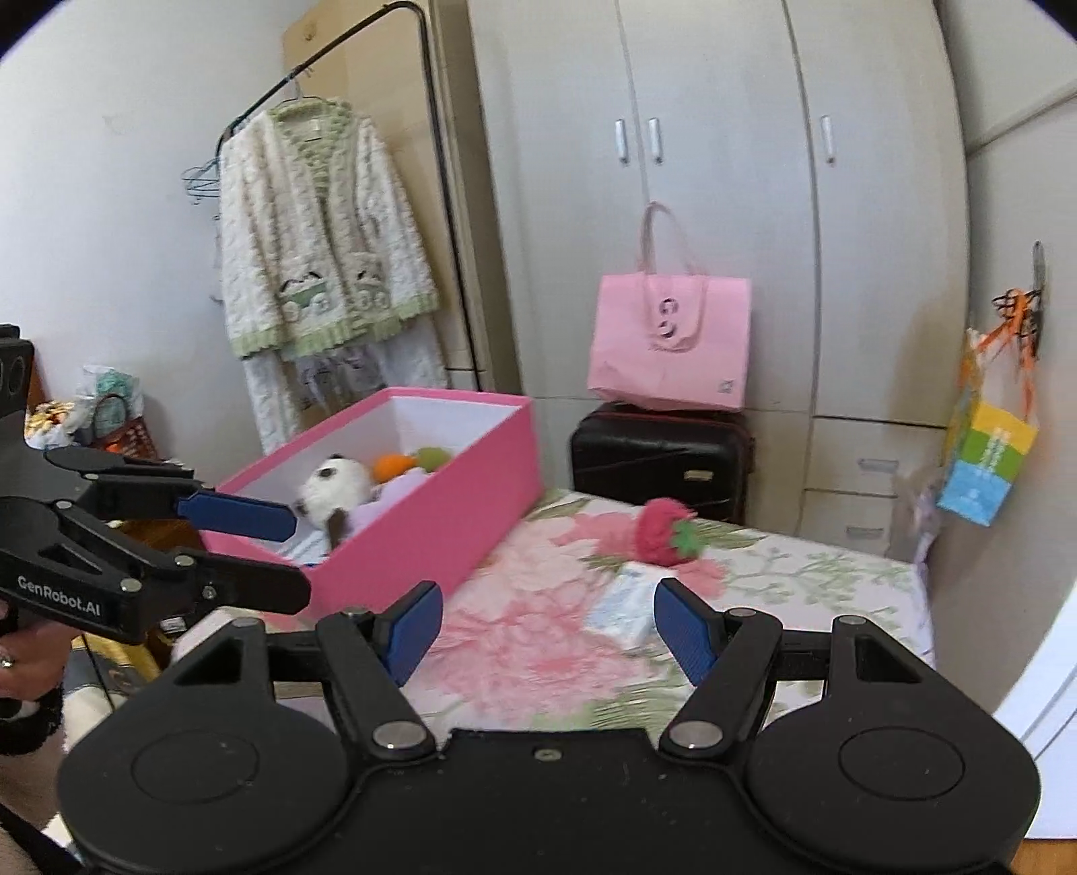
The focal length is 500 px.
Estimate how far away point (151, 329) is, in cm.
115.3
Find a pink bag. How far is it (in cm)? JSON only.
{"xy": [671, 338], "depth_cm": 92.3}
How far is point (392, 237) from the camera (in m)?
1.130
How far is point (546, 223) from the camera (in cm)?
102.0
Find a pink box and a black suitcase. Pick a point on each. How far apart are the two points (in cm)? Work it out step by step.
Pink box: pixel (446, 527), depth ≈ 39.0 cm
Black suitcase: pixel (630, 453), depth ≈ 95.8 cm
Difference in the image plane ≈ 25.4 cm
Depth difference = 95.8 − 39.0 = 56.8 cm
Total distance = √(difference in the image plane² + depth difference²) = √(25.4² + 56.8²) = 62.2 cm
